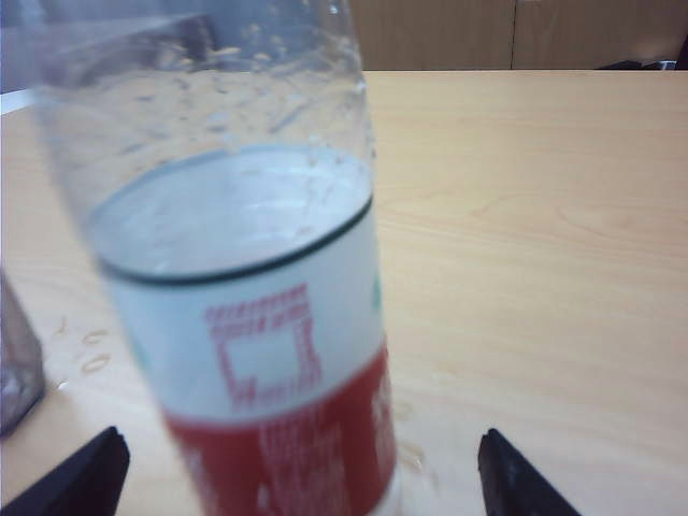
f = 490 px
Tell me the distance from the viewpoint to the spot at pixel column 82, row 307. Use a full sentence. The spot at pixel column 82, row 307 lies at roughly 0.307 meters from the camera.
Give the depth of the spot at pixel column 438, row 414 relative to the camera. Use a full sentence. The z-distance from the camera to the spot at pixel column 438, row 414 is 0.213 meters.
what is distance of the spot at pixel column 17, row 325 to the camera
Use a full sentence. The spot at pixel column 17, row 325 lies at roughly 0.232 meters from the camera.
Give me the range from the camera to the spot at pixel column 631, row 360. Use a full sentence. The scene depth at the spot at pixel column 631, row 360 is 0.229 meters.
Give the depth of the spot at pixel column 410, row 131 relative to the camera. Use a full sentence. The spot at pixel column 410, row 131 appears at a camera distance of 0.531 meters.
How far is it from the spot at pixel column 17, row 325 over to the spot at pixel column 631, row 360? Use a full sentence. As the crow flies, the spot at pixel column 17, row 325 to the spot at pixel column 631, row 360 is 0.288 meters.
